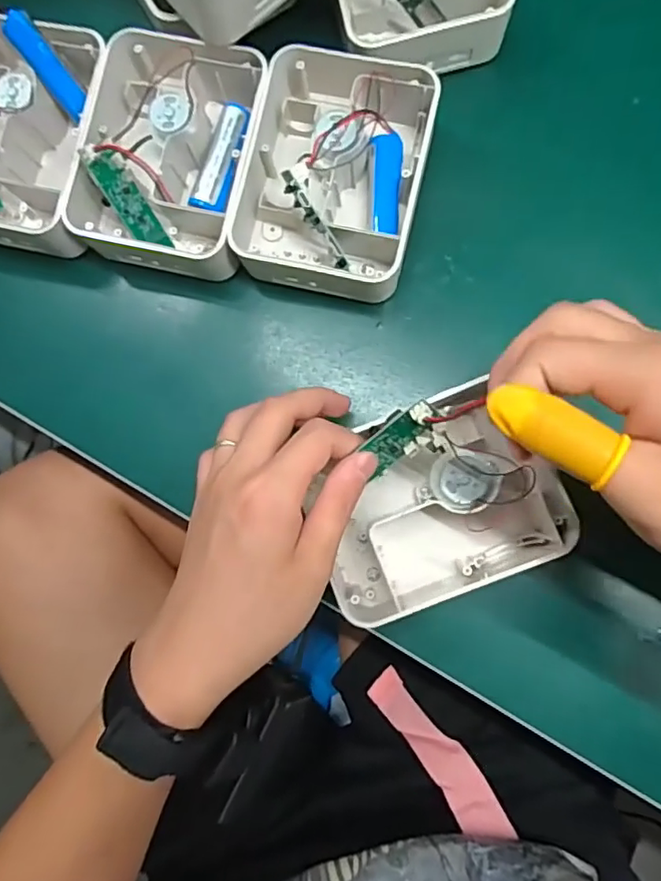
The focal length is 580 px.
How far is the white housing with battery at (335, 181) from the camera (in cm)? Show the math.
Endpoints: (357, 54), (307, 291)
Physical size ≈ 14.0 cm
Apparent size = √((357 - 307)² + (291 - 54)²) = 242 px
Depth = focal length · physical size / apparent size = 580 · 14.0 / 242 = 33.6 cm
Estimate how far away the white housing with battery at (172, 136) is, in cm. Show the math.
Endpoints: (185, 37), (146, 268)
Physical size ≈ 13.9 cm
Apparent size = √((185 - 146)² + (268 - 37)²) = 234 px
Depth = focal length · physical size / apparent size = 580 · 13.9 / 234 = 34.5 cm
